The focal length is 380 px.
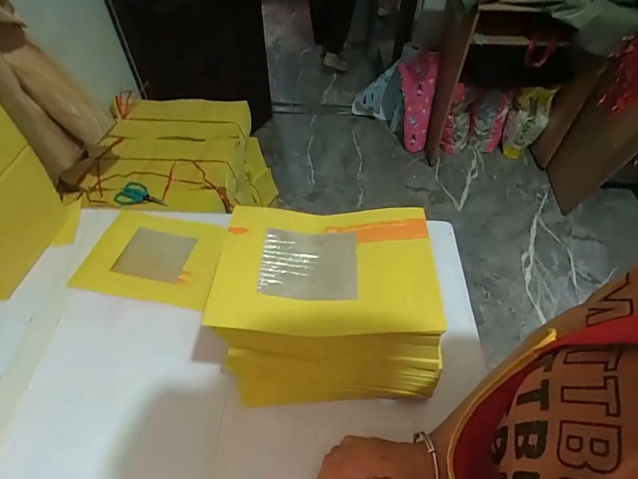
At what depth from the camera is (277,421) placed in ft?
1.476

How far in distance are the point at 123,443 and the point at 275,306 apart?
0.242 m

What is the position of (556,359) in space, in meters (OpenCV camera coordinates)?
(0.144, 0.073, 0.229)

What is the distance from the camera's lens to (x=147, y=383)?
47.1cm

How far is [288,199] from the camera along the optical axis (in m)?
1.976

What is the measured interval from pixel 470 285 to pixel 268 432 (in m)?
1.362

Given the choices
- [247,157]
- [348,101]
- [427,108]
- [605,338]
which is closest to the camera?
[605,338]

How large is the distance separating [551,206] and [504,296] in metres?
0.659

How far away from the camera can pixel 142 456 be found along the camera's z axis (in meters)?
0.415

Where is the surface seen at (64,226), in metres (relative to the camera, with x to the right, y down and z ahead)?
(-0.421, -0.022, 0.623)

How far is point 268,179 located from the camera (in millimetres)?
1671

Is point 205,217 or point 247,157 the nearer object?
point 205,217

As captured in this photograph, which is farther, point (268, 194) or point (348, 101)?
point (348, 101)

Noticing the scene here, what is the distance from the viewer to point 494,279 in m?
1.648

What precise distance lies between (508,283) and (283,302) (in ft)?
5.065

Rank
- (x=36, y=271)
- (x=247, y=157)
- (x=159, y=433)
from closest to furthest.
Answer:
1. (x=159, y=433)
2. (x=36, y=271)
3. (x=247, y=157)

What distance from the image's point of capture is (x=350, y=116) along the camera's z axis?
235.1 cm

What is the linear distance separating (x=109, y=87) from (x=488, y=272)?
1749 millimetres

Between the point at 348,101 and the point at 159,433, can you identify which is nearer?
the point at 159,433

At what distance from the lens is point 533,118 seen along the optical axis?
2083 millimetres

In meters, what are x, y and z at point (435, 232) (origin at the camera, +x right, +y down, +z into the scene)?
(0.192, -0.012, 0.624)

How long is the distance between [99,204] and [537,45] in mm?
1801

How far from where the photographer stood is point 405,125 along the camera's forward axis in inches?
86.55
